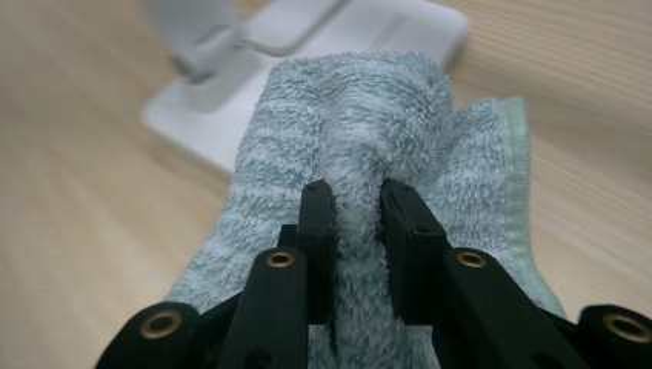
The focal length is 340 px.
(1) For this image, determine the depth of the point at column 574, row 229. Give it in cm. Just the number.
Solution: 13
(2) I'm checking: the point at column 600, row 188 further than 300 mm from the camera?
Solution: No
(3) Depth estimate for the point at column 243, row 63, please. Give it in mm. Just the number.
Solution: 211
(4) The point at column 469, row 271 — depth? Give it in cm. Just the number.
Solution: 6
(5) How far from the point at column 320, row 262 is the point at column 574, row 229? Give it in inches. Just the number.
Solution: 5
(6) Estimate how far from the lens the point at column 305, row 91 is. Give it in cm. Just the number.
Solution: 17
